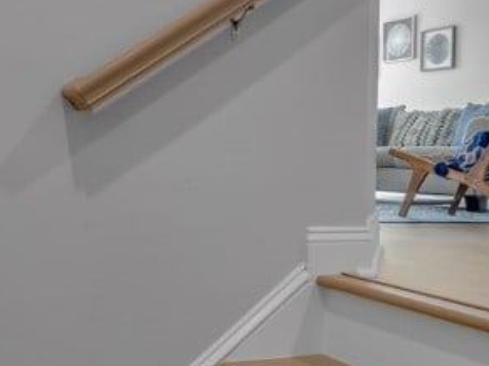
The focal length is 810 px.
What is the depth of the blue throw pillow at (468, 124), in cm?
568.4
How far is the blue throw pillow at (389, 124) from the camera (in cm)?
742.2
